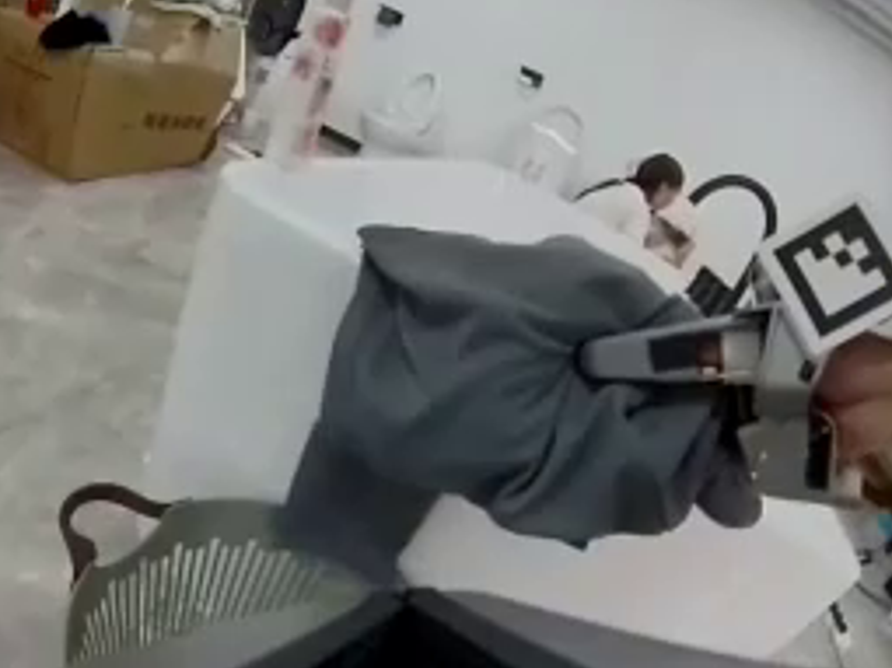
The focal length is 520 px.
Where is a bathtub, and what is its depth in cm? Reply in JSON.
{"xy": [278, 257], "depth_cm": 46.7}
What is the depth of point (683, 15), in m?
2.822
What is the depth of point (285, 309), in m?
0.482
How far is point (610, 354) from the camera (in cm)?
29.3
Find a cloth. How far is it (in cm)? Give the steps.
Pixel: (456, 386)
Edges: (477, 239), (523, 533)
Size in pixels = √((523 - 477)² + (533 - 239)²) = 298 px
Real size ≈ 20.4 cm
Depth = focal length × real size / size in pixels = 520 × 20.4 / 298 = 35.6 cm
